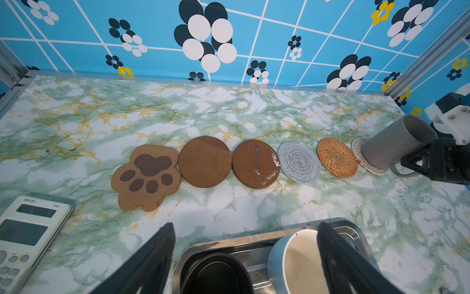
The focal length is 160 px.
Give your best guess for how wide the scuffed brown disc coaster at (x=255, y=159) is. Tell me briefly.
11 cm or so.

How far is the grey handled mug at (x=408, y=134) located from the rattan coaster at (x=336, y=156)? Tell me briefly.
About 14 cm, straight-line.

